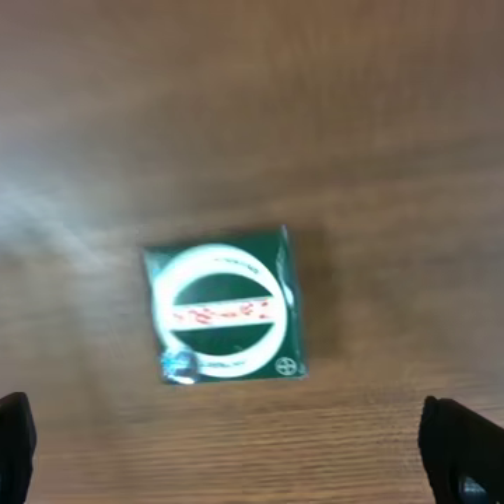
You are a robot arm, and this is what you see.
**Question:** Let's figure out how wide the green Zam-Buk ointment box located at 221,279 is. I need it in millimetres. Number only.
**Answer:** 64

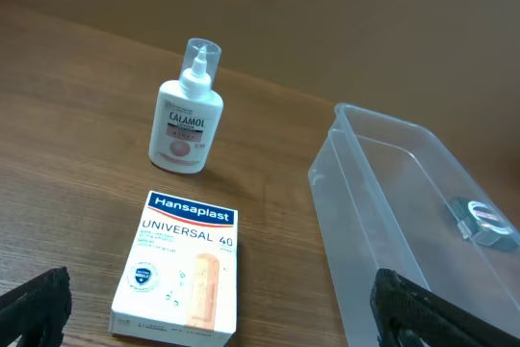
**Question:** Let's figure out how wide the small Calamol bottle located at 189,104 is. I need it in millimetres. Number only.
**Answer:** 61

